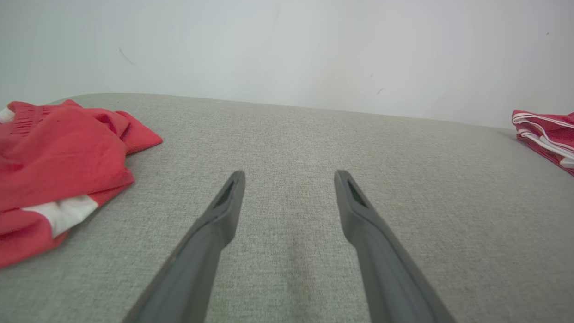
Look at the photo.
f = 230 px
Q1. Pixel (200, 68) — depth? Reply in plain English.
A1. It's about 0.458 metres away.

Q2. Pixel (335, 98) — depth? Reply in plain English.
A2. It's about 0.521 metres away.

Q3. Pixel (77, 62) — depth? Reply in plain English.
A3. It's about 0.427 metres away.

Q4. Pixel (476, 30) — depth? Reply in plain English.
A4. It's about 0.459 metres away.

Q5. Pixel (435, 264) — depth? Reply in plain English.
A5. It's about 0.150 metres away.

